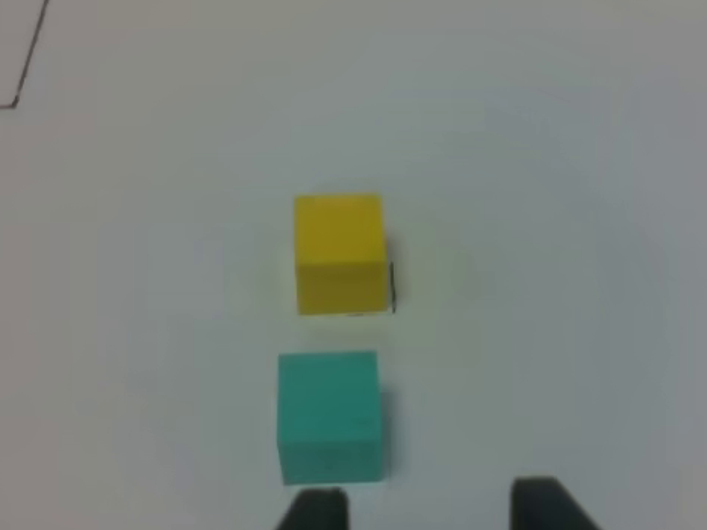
What's the depth of point (140, 402) in this frame?

About 39.9 centimetres.

Based on this photo, what's the distance between the yellow cube at (341, 253) and the teal-green cube at (332, 417)?

About 8.1 centimetres.

Camera-to-point (73, 135) range?

About 50.4 centimetres.

So is the teal-green cube at (332, 417) further from the camera than 20 centimetres, would you say? (Y/N)

Y.

Next, the distance between point (49, 515) and point (303, 435).

About 10.6 centimetres.

Give me the depth of the yellow cube at (341, 253).

About 40.5 centimetres.

i need the depth for point (193, 439)

About 38.8 centimetres.

From this vantage point, how far off is point (49, 515)?

About 36.6 centimetres.

